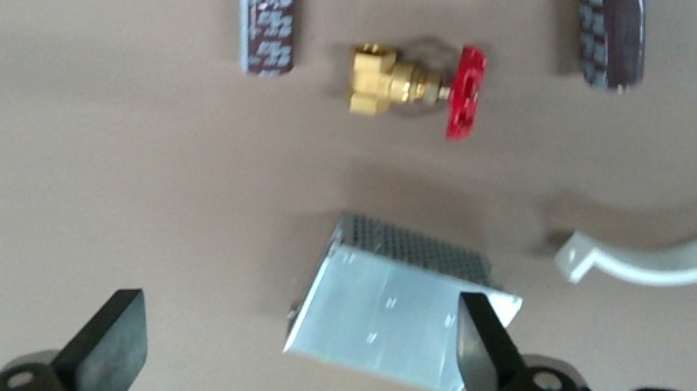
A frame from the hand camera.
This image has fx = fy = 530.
the dark brown capacitor at (611,2) distance along gripper axis - 0.116 m
approach-axis distance from the fingertips to the metal box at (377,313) - 0.175 m
tool tip to the red handle along axis - 0.115 m
forward reach from the jaw tips to the brass valve - 0.134 m
the metal box lateral position vs fingertips - right by 0.038 m
L/R of the dark brown capacitor at (611,2) w.r.t. gripper - right
TCP correction for the brass valve - right by 0.037 m, up by 0.072 m
